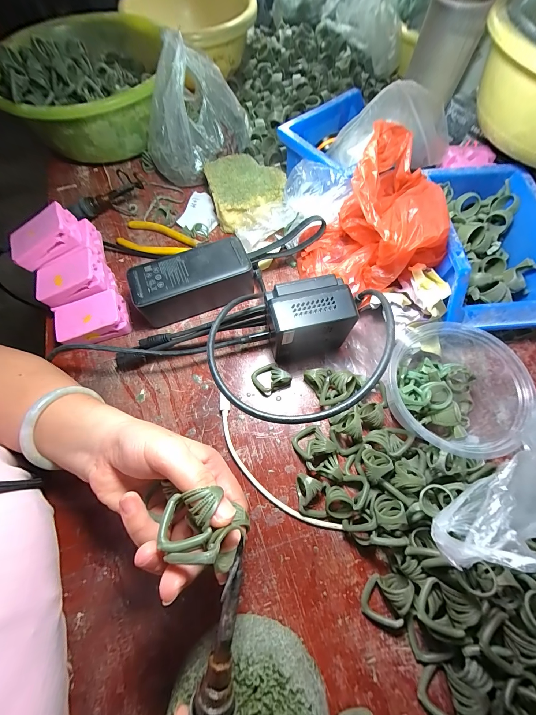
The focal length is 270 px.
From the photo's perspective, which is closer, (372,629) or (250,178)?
(372,629)

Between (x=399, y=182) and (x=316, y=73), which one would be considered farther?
(x=316, y=73)

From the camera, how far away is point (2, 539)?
0.159 m

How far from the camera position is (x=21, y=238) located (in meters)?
0.289

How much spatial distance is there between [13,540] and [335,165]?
0.428 metres

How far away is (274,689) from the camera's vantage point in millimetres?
169

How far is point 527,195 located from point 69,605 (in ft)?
1.920

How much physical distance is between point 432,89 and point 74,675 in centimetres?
72.4

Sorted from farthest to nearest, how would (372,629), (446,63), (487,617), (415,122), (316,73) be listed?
1. (316,73)
2. (446,63)
3. (415,122)
4. (372,629)
5. (487,617)

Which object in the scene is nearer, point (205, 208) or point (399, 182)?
point (399, 182)

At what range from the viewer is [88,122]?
340 millimetres

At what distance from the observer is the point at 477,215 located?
0.316m

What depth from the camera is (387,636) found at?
0.689 ft

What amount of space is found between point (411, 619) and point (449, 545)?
0.452 ft

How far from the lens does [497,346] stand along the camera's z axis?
23.7 centimetres

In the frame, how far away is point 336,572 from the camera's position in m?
0.226

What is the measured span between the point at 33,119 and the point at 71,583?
52.2 cm

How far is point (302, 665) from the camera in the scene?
0.187 meters

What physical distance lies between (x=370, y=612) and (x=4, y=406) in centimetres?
34.7

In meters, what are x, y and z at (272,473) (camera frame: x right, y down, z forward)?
(0.004, 0.110, 0.256)

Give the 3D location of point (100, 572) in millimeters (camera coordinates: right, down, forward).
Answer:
(-142, 182, 229)

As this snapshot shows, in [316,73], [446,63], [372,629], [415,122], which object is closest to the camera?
[372,629]

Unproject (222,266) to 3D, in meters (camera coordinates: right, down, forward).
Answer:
(-0.049, -0.097, 0.290)
